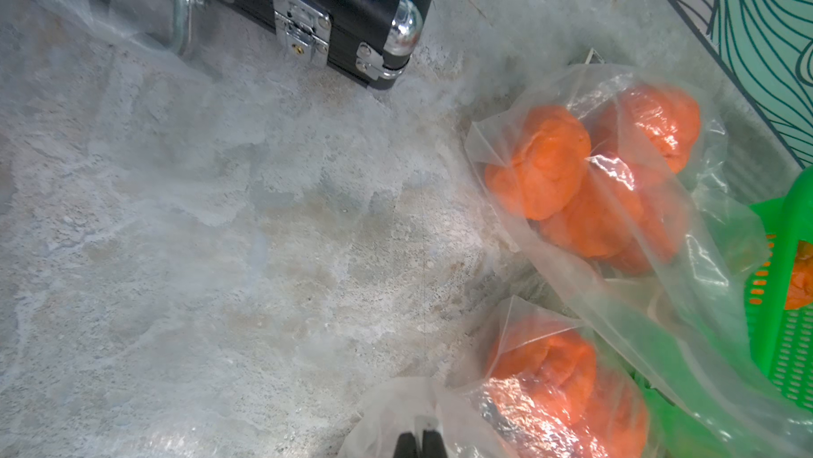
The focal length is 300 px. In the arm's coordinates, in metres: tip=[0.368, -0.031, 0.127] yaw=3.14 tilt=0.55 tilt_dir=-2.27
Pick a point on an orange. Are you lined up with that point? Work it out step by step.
Orange: at (533, 188)
Where the gripper would land: (354, 342)
Gap right in the picture: about 0.102 m
Gap up in the picture: about 0.093 m
Picture right, in the arm's axes = (cos(yaw), sin(yaw)) = (cos(3.14), sin(3.14)) = (-1.000, 0.002)
Picture up, in the arm's axes = (-sin(yaw), cos(yaw)) = (-0.002, -1.000)
Move = gap right * picture right + gap up * picture up = 0.102 * (-1.000, 0.002) + 0.093 * (-0.002, -1.000) = (-0.102, -0.093) m
Goal = tip + move = (0.368, -0.031) + (-0.102, -0.093) = (0.266, -0.124) m
Distance to move = sqrt((-0.102)^2 + (-0.093)^2) = 0.138 m
Lined up (within 0.02 m)? 0.138 >= 0.02, so no
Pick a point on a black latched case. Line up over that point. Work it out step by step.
Black latched case: at (358, 36)
Where the gripper would land: (354, 342)
Gap right in the picture: about -0.004 m
Gap up in the picture: about 0.155 m
Picture right, in the arm's axes = (cos(yaw), sin(yaw)) = (cos(3.14), sin(3.14)) = (-1.000, 0.002)
Picture up, in the arm's axes = (-sin(yaw), cos(yaw)) = (-0.002, -1.000)
Move = gap right * picture right + gap up * picture up = -0.004 * (-1.000, 0.002) + 0.155 * (-0.002, -1.000) = (0.004, -0.155) m
Goal = tip + move = (0.368, -0.031) + (0.004, -0.155) = (0.372, -0.186) m
Distance to move = sqrt(0.004^2 + (-0.155)^2) = 0.155 m
Lined up before the move (within 0.02 m)? 0.155 >= 0.02, so no
